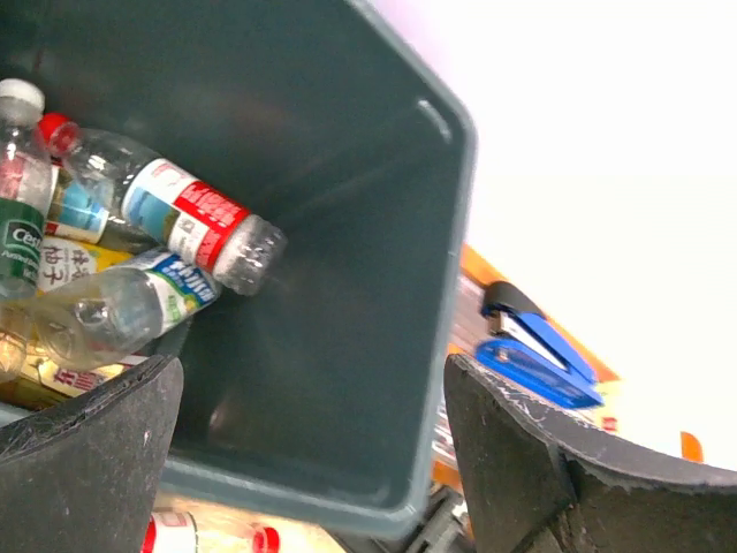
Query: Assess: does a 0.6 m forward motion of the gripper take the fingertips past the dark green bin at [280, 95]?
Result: Yes
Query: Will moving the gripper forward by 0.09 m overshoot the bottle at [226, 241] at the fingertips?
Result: No
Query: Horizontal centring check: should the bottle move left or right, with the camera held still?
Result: right
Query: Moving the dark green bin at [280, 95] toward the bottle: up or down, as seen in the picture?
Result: down
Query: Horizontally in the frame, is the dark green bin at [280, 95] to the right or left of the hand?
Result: left
